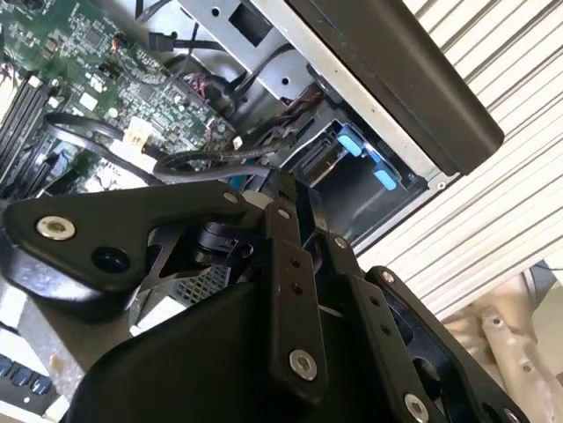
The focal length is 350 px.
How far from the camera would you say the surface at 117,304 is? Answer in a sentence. The surface at 117,304 sits about 66 millimetres away.
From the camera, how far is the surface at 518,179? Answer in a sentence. It's about 377 millimetres away.
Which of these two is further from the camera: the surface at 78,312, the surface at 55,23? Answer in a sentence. The surface at 55,23 is further.
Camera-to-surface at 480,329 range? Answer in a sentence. Its depth is about 704 millimetres.
